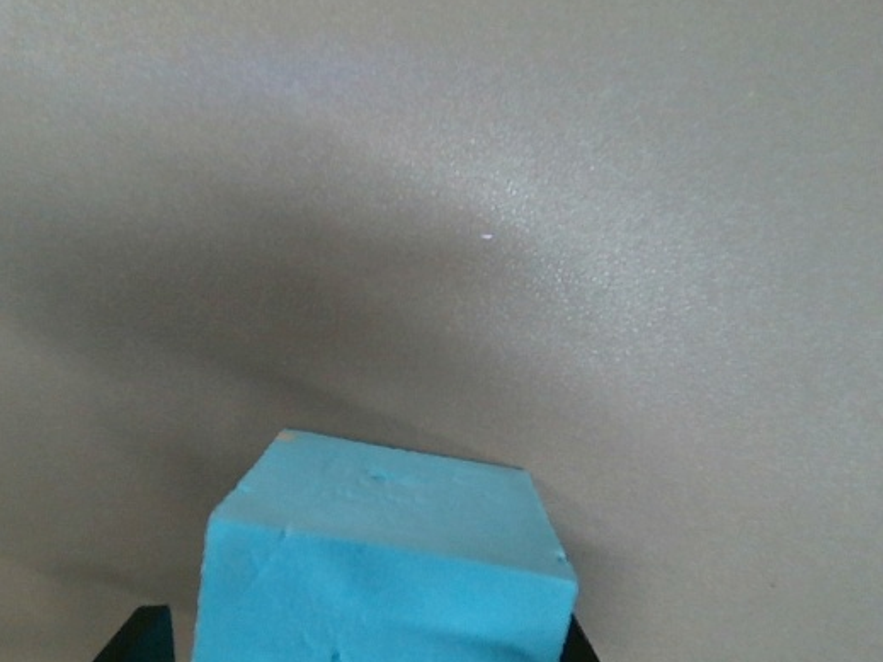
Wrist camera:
Prompt: How far do the fingertips need to slide left or right to match up with the light blue block at (380, 632)?
Response: right: 0.7 cm

Prompt: Work out how far the light blue block at (380, 632) is from the camera's viewpoint.
Response: 10.5 cm

